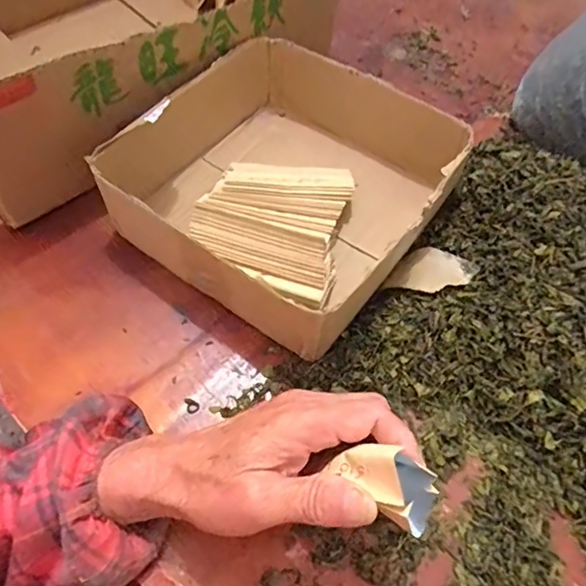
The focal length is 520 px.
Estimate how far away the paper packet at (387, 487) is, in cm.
26.6
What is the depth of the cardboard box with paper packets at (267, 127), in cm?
43.0
